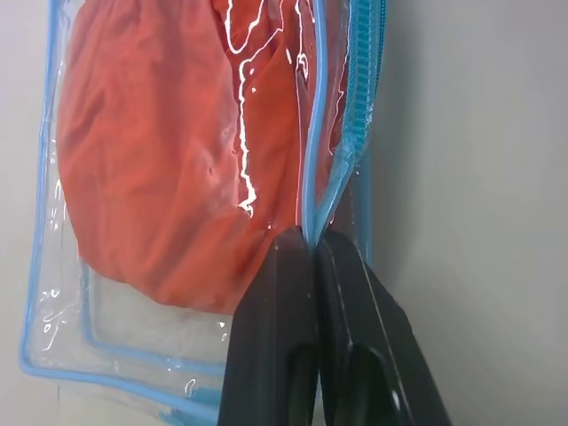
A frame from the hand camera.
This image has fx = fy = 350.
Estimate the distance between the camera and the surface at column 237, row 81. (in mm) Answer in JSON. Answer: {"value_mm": 113}
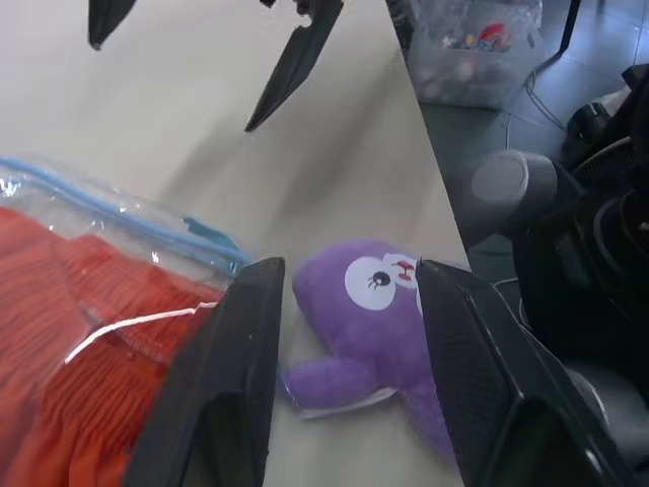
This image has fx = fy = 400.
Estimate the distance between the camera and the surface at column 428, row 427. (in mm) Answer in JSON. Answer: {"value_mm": 179}
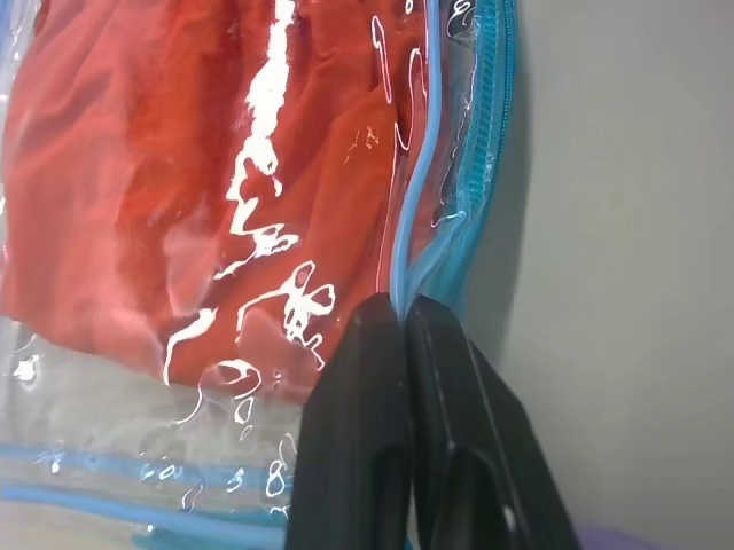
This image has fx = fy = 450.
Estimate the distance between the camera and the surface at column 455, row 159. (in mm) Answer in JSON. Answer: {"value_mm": 113}
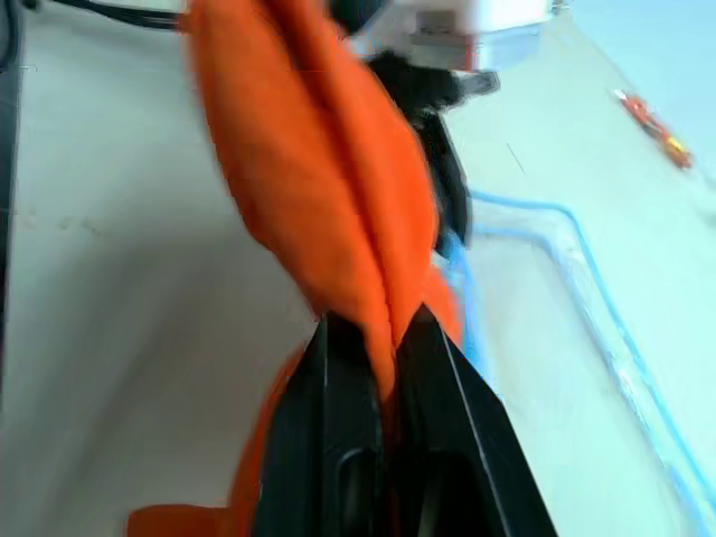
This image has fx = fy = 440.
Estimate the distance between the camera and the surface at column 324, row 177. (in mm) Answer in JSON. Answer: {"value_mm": 74}
